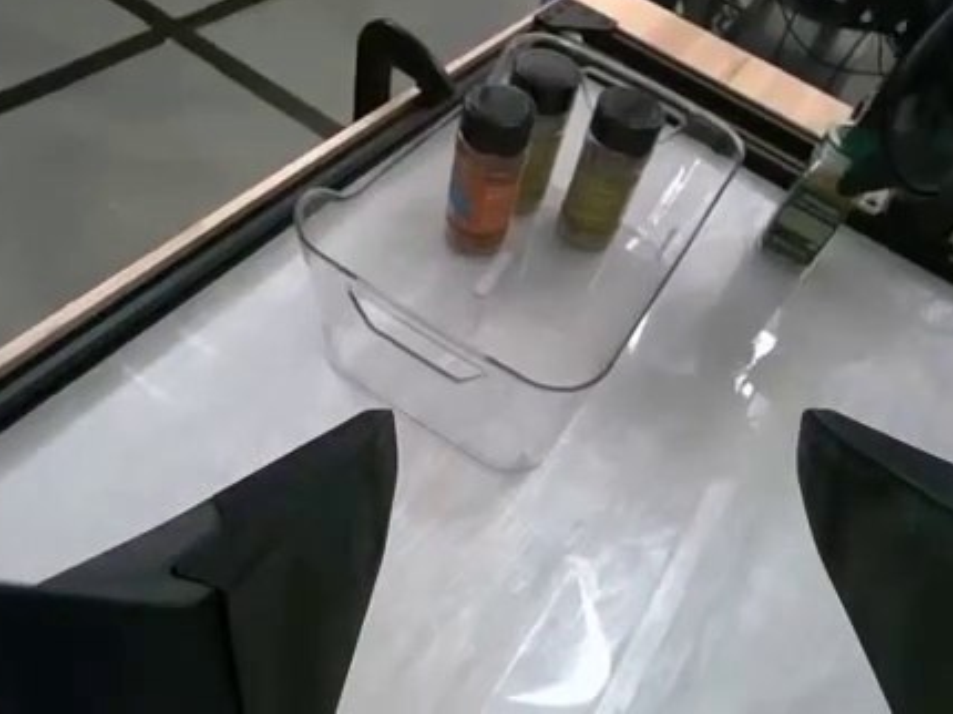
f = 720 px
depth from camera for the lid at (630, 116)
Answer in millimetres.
It's 440 millimetres away.
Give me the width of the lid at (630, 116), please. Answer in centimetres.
Somewhere near 4.2 centimetres.
